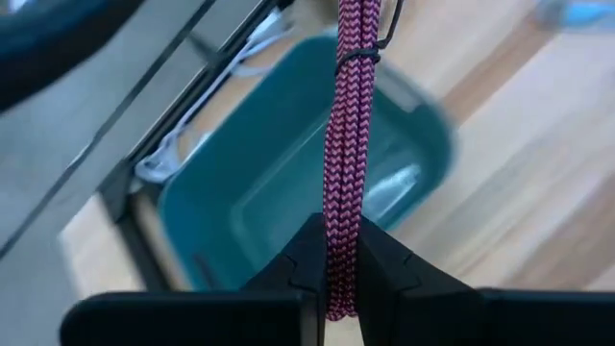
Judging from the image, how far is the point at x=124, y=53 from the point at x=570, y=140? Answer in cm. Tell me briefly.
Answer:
About 234 cm.
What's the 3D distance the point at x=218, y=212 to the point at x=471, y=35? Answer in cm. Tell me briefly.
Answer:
~28 cm
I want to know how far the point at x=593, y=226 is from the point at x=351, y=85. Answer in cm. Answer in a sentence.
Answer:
I'd say 22 cm.
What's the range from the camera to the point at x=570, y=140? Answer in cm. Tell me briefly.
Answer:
22 cm or so.
